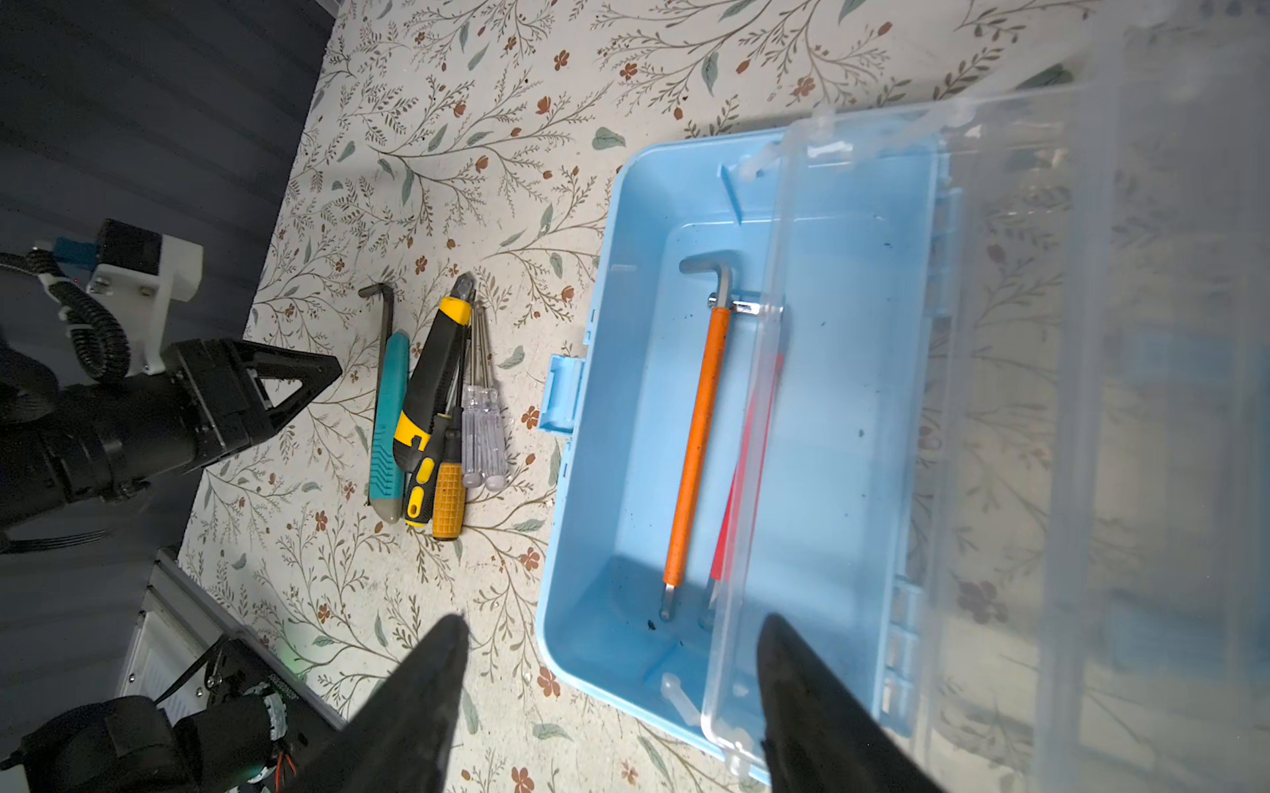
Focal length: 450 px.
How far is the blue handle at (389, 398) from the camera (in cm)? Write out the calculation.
Real span ≈ 14.1 cm
Edges: (385, 499), (393, 334)
Apparent span = sqrt((393 - 385)^2 + (499 - 334)^2) = 165 px
Distance = focal length * real span / apparent span = 450 * 14.1 / 165 = 38.5 cm
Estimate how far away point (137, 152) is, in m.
0.482
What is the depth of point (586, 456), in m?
0.246
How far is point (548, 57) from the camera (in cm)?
39.5
